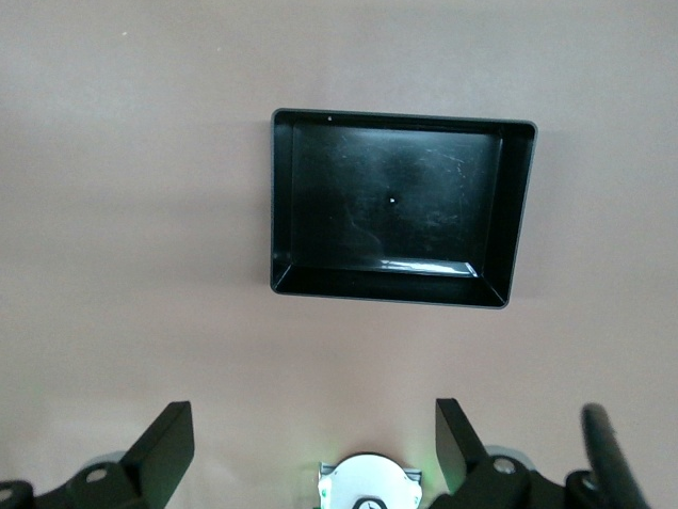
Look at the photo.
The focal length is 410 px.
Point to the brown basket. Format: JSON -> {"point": null}
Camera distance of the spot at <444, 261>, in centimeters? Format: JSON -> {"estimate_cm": 64.4}
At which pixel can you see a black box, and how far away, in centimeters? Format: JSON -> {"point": [512, 211], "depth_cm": 54.3}
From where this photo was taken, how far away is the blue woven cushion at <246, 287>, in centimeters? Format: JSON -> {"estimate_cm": null}
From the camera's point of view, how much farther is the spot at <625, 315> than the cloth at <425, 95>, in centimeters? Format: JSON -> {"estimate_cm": null}
